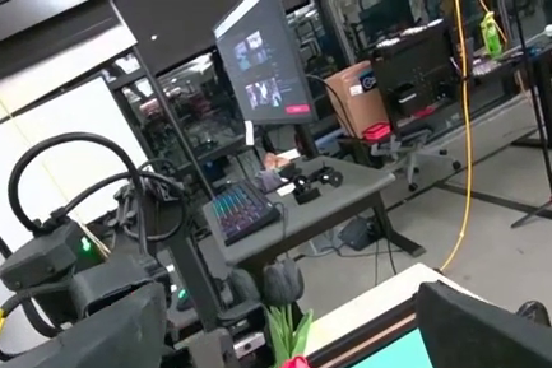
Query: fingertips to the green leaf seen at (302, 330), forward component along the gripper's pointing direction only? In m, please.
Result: 0.27 m
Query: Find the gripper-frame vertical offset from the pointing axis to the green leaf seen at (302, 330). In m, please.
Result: 0.19 m down
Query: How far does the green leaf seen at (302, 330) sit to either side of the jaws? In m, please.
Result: 0.03 m right
